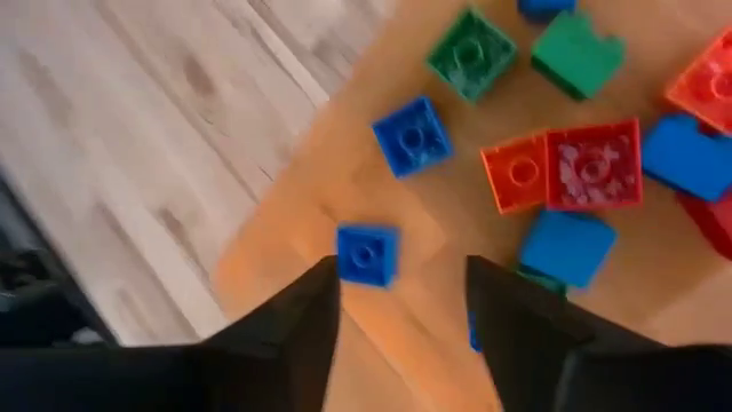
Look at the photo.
If someone viewed this photo upside down, would the green cube at pixel x=474, y=53 look lower than the red cube at pixel x=593, y=153 to them?
a: no
b: yes
Answer:
b
In the camera image, is it false that the blue cube at pixel x=410, y=132 isn't on the red cube at pixel x=593, y=153's left?
a: yes
b: no
Answer:
a
Going to the red cube at pixel x=593, y=153 after the blue cube at pixel x=410, y=132, would the gripper head right or left?
a: right
b: left
Answer:
a
